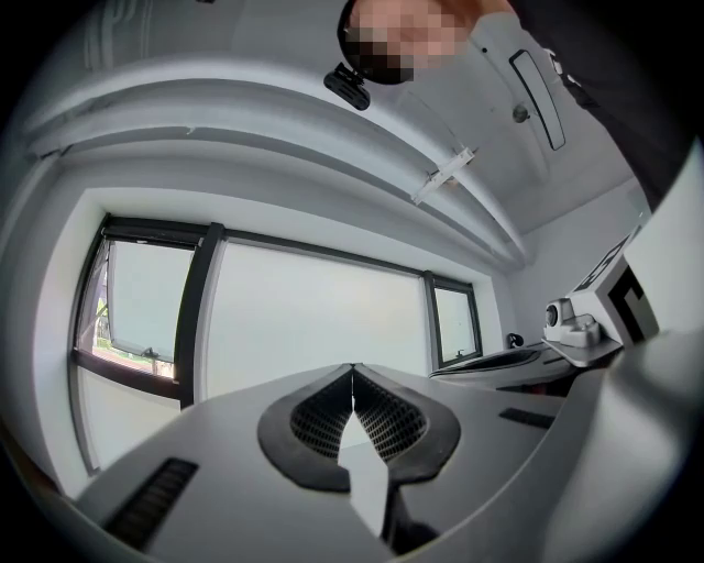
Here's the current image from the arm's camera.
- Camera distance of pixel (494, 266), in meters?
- 1.834 m or so.
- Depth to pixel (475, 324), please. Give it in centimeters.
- Approximately 166.9 cm.
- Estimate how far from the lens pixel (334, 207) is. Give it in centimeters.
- Maybe 78.9 cm.
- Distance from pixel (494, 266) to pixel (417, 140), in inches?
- Roughly 82.6 in.
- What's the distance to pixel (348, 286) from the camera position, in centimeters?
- Somewhere near 108.4 cm.
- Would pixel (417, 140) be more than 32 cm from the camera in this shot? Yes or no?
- yes
